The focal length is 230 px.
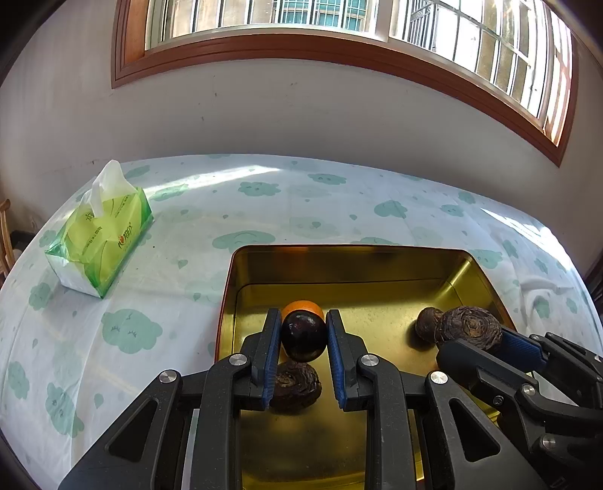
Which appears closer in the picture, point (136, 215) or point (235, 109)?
point (136, 215)

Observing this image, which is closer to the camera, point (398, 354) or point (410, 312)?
point (398, 354)

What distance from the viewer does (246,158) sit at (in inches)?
16.53

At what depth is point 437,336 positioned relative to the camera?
99 mm

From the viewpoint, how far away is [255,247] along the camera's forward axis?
6.95 inches

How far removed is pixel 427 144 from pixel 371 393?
616 millimetres

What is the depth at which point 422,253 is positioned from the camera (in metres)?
0.198

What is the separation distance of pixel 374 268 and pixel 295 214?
5.29 inches

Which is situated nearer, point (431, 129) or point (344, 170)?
point (344, 170)

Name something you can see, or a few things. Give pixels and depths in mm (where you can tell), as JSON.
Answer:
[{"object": "gold tray", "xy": [339, 254], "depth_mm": 191}, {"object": "cloud-print tablecloth", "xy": [158, 302], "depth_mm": 182}, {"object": "green tissue pack", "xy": [102, 238]}, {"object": "wrinkled brown fruit", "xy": [296, 385], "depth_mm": 124}, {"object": "smooth dark plum", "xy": [303, 336], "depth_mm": 104}]

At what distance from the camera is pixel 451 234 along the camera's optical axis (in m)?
0.312

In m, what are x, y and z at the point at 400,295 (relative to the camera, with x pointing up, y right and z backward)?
(-0.040, 0.097, -0.215)

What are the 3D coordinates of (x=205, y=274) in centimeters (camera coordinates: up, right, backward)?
(-1.8, -9.6, -21.2)

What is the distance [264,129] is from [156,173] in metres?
0.278

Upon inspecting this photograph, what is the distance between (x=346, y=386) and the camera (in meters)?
0.069

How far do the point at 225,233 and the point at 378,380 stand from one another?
9.17 inches

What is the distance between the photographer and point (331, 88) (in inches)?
16.83

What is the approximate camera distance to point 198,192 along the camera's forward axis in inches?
12.69
